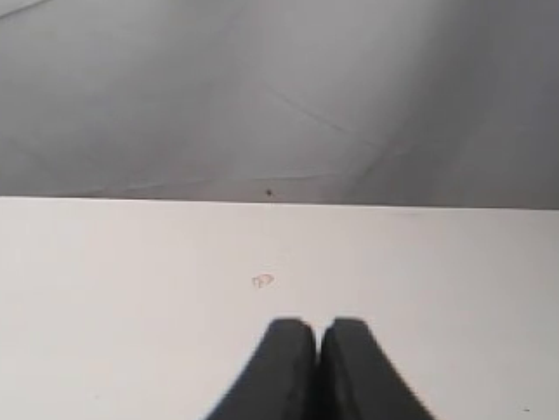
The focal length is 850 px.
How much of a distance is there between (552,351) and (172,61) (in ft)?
1.840

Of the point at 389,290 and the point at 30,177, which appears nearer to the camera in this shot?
the point at 389,290

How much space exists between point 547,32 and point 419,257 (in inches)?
17.45

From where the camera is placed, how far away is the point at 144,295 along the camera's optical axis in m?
0.574

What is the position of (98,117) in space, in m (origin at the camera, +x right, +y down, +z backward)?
(-0.204, -0.105, -0.967)

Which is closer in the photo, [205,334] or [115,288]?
[205,334]

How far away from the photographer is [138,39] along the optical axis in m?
0.934

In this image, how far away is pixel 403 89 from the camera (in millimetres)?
980

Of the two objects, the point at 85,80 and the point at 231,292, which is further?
the point at 85,80

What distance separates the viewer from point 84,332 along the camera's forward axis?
0.532m

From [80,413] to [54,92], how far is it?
22.16 inches

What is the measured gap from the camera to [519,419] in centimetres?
47.8

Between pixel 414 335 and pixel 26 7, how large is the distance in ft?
1.915

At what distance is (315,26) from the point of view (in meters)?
0.945

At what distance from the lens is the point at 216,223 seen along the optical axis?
2.240 feet

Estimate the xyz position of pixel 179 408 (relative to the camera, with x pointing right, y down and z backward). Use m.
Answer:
(-0.054, 0.107, -0.470)

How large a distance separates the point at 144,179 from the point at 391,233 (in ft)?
1.330

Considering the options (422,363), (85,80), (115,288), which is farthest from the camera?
(85,80)

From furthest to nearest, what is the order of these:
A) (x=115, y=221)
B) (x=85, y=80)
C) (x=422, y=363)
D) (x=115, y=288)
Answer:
1. (x=85, y=80)
2. (x=115, y=221)
3. (x=115, y=288)
4. (x=422, y=363)

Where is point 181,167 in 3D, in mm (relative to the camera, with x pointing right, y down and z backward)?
(-114, -50, -1001)

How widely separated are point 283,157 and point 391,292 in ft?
1.404

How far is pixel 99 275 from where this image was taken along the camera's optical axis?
0.596m

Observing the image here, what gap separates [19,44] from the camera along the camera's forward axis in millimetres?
925
